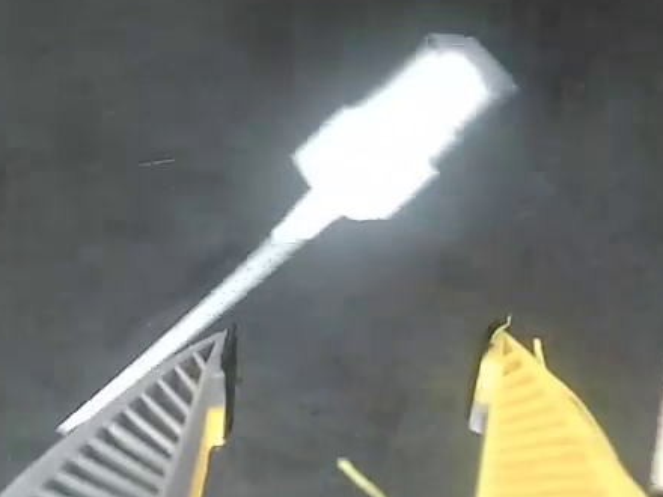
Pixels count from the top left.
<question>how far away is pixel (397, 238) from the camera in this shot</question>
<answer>About 18.7 centimetres.</answer>
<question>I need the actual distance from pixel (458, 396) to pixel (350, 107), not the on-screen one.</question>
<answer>About 9.0 centimetres.</answer>
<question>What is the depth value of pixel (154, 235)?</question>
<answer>About 19.6 centimetres.</answer>
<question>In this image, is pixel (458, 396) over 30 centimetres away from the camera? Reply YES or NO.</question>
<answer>NO.</answer>
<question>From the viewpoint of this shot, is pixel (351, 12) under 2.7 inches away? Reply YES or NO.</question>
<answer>NO.</answer>
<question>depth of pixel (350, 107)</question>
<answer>About 17.6 centimetres.</answer>
